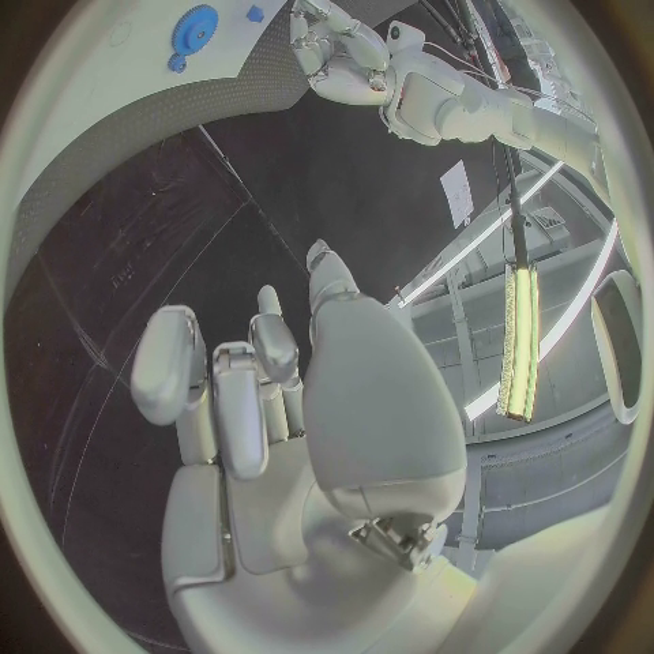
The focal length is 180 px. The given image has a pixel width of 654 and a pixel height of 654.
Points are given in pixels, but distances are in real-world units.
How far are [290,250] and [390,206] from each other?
1.895 ft

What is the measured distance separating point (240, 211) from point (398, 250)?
88.9 cm

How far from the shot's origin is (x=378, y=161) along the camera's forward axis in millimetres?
753

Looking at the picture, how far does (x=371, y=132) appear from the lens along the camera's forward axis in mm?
677

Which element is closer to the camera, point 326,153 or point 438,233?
point 326,153

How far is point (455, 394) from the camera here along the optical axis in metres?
2.056

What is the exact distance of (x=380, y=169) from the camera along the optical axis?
2.542 ft

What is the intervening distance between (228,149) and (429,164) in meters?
1.047

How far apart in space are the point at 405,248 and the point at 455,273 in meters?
2.080

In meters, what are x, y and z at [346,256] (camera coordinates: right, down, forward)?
(0.148, -0.313, 1.002)

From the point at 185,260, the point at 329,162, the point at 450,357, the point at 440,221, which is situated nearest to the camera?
the point at 185,260

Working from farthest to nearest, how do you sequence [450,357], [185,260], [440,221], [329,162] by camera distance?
[450,357] > [440,221] > [329,162] > [185,260]

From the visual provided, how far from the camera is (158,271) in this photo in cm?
52.4

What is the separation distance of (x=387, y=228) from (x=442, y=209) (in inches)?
15.08

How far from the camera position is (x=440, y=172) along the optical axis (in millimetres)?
773

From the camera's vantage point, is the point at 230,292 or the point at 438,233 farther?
the point at 438,233

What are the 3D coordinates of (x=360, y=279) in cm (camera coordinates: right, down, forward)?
(24.2, -22.3, 108.5)

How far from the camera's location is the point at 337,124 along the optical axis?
65.2cm

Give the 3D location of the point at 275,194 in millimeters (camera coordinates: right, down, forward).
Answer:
(-220, -520, 799)

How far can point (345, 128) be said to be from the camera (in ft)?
2.182

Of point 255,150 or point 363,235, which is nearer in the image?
point 255,150

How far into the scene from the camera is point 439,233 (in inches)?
37.79

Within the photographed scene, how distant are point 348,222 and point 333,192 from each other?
0.497ft
